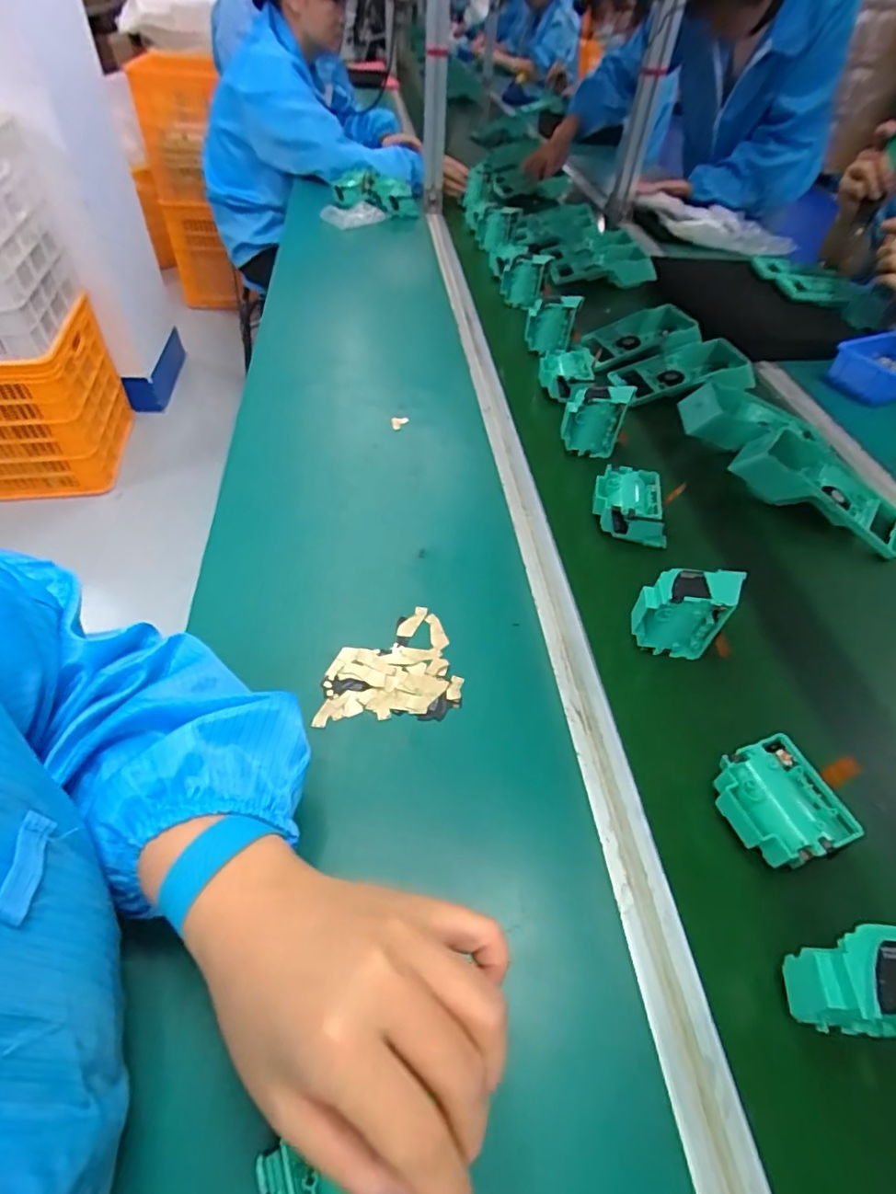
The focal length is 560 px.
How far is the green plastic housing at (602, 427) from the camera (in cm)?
66.0
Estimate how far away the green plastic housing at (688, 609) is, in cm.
46.8
